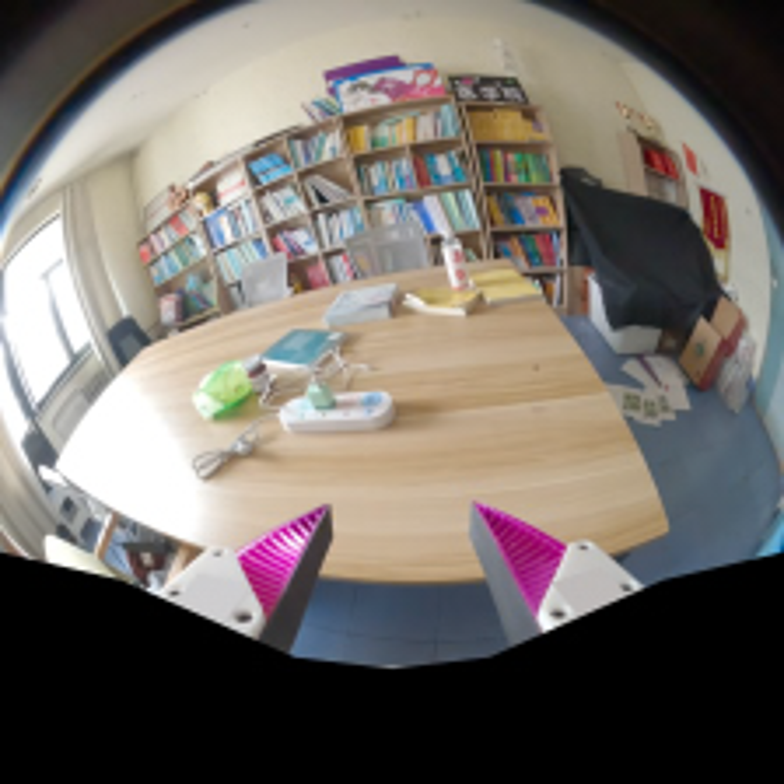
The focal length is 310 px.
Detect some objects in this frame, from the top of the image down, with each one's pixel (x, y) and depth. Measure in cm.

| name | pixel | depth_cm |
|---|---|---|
| white bottle | [449, 246] | 84.7 |
| grey chair | [393, 246] | 168.9 |
| wooden bookshelf | [306, 271] | 226.3 |
| grey chair | [264, 281] | 215.9 |
| yellow book | [502, 285] | 90.8 |
| yellow book | [428, 299] | 90.0 |
| grey book | [379, 299] | 93.6 |
| cardboard box | [642, 337] | 150.4 |
| teal book | [299, 348] | 84.1 |
| green plastic bag | [229, 386] | 69.6 |
| white power strip | [355, 411] | 54.5 |

